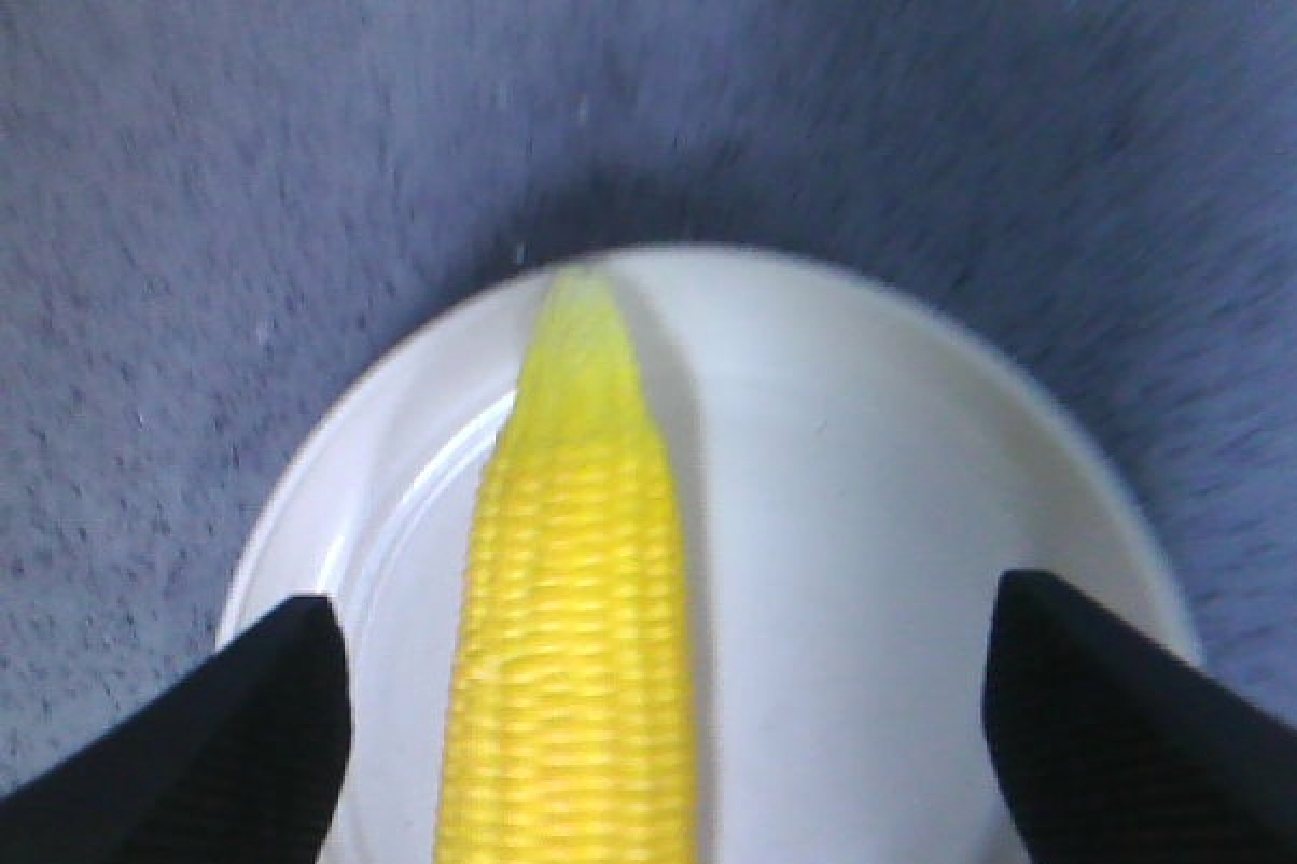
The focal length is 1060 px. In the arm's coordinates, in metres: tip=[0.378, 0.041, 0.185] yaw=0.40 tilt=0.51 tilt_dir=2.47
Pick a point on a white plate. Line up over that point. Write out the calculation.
White plate: pixel (873, 464)
Where the gripper would land: (783, 563)
Offset right in the picture ≈ 0.019 m
Offset up in the picture ≈ 0.021 m
Picture right, in the arm's axes = (cos(yaw), sin(yaw)) = (cos(0.40), sin(0.40)) = (0.921, 0.389)
Picture up, in the arm's axes = (-sin(yaw), cos(yaw)) = (-0.389, 0.921)
Move = offset right * picture right + offset up * picture up = 0.019 * (0.921, 0.389) + 0.021 * (-0.389, 0.921) = (0.009, 0.027) m
Goal = tip + move = (0.378, 0.041) + (0.009, 0.027) = (0.387, 0.068) m
Length of the move = sqrt(0.009^2 + 0.027^2) = 0.028 m
Lined up before moving (within 0.02 m)? 0.028 >= 0.02, so no
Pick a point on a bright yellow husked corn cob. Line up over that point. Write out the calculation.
Bright yellow husked corn cob: pixel (567, 845)
Where the gripper would land: (783, 563)
Offset right in the picture ≈ -0.032 m
Offset up in the picture ≈ -0.044 m
Picture right, in the arm's axes = (cos(yaw), sin(yaw)) = (cos(0.40), sin(0.40)) = (0.921, 0.389)
Picture up, in the arm's axes = (-sin(yaw), cos(yaw)) = (-0.389, 0.921)
Move = offset right * picture right + offset up * picture up = -0.032 * (0.921, 0.389) + (-0.044) * (-0.389, 0.921) = (-0.012, -0.053) m
Goal = tip + move = (0.378, 0.041) + (-0.012, -0.053) = (0.366, -0.012) m
Length of the move = sqrt((-0.012)^2 + (-0.053)^2) = 0.054 m
Lined up before moving (within 0.02 m)? 0.054 >= 0.02, so no
